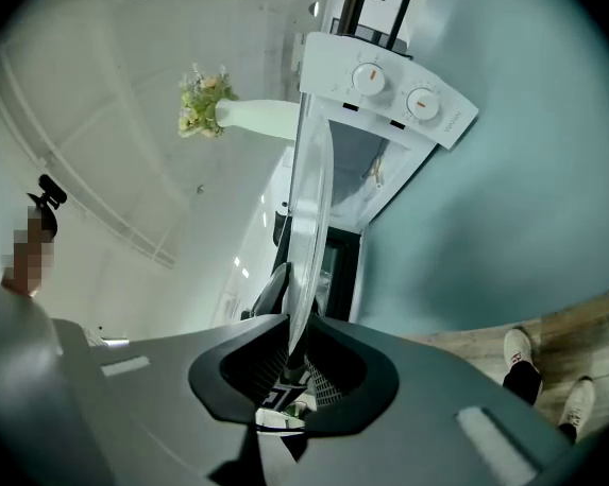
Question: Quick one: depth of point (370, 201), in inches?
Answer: 15.7 inches

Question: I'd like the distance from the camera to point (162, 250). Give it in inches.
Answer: 97.9 inches

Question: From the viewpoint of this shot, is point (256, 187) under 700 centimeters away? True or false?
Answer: true

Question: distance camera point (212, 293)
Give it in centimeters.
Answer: 287.8 centimeters

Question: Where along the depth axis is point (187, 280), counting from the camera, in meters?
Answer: 2.791 meters

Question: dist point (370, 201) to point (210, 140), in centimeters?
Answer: 372.8 centimeters

